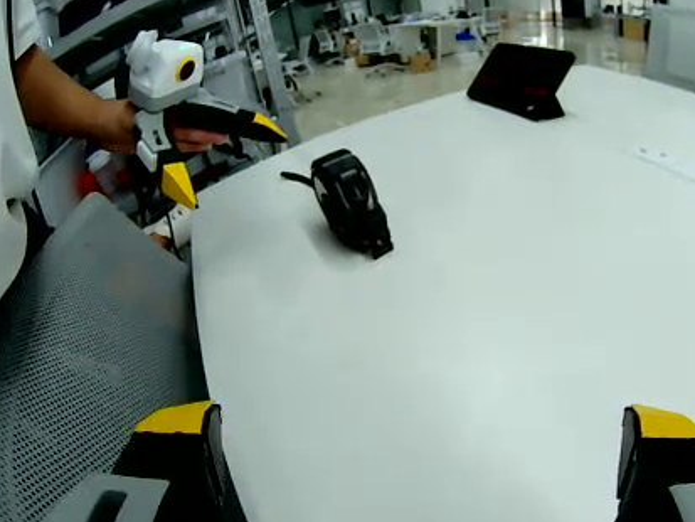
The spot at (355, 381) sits 240 millimeters from the camera.
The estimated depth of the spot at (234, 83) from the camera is 1152 millimeters.
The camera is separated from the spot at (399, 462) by 187 millimeters.
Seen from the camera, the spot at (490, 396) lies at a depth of 200 millimeters.
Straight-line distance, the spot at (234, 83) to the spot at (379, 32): 3995 millimeters.
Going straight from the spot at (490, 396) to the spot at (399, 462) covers 70 millimeters.
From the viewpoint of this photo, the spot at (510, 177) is 375 millimeters away.
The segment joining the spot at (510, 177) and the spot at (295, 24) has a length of 6040 millimeters.
